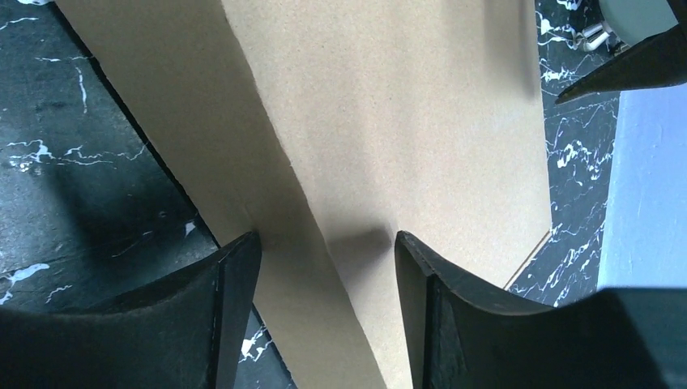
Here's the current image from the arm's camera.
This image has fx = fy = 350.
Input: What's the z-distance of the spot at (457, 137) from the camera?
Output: 17.3 centimeters
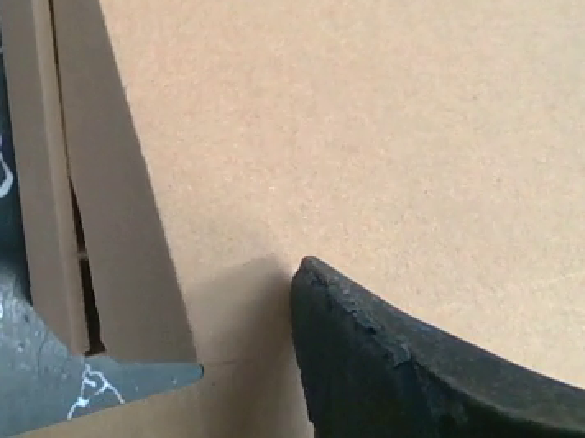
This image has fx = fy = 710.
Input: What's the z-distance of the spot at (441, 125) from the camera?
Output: 19.4 centimeters
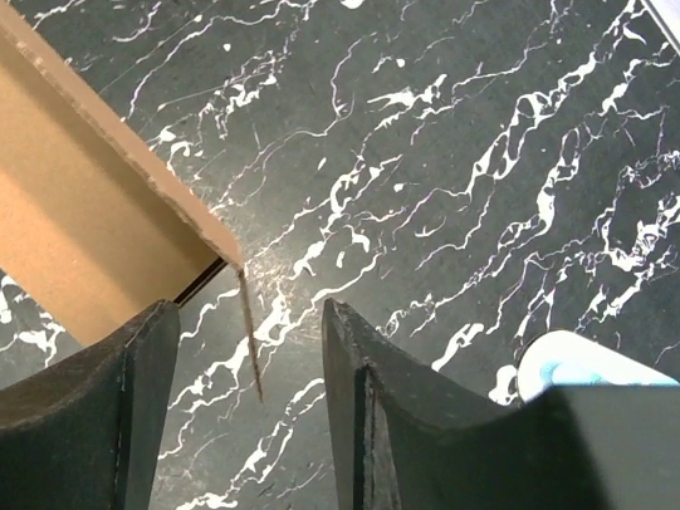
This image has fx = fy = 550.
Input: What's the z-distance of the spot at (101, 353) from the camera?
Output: 9.7 centimeters
